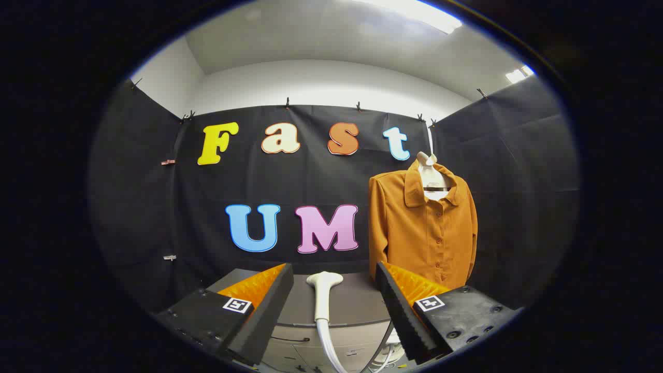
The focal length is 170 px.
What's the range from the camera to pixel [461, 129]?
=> 927 millimetres
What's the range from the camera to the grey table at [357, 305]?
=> 336 millimetres
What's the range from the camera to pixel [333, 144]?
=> 1017 millimetres
